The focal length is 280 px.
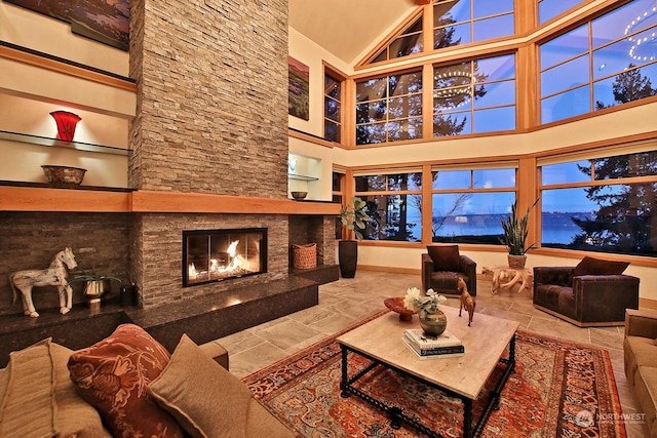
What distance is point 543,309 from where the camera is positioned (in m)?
3.91

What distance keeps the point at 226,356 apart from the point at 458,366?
4.75ft

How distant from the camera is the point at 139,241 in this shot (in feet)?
10.2

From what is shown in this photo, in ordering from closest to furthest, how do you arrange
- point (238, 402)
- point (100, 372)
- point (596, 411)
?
point (100, 372) → point (238, 402) → point (596, 411)

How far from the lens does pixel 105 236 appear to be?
3309 mm

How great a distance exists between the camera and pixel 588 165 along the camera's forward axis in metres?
4.73

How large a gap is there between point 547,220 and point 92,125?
7.34 m

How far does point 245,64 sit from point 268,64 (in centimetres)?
40

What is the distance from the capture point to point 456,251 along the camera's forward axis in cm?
479

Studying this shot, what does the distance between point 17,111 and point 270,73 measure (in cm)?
291

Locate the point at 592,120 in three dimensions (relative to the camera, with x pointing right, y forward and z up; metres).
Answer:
(4.36, 4.55, 1.62)

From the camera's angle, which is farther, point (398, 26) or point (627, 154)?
point (398, 26)

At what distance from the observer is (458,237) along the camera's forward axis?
6070 millimetres

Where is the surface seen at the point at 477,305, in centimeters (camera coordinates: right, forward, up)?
(226, 417, -130)

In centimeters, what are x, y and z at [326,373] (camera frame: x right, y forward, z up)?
(-1, 237, -133)

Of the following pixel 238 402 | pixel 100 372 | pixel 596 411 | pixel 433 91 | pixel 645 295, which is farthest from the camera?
pixel 433 91

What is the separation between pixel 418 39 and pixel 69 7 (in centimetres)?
629

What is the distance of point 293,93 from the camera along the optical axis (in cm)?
561

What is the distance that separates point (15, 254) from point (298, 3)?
564cm

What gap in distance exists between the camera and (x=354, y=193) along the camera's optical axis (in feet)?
22.9

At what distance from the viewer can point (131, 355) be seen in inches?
42.2

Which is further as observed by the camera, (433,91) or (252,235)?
(433,91)

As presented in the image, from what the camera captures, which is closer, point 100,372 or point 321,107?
point 100,372
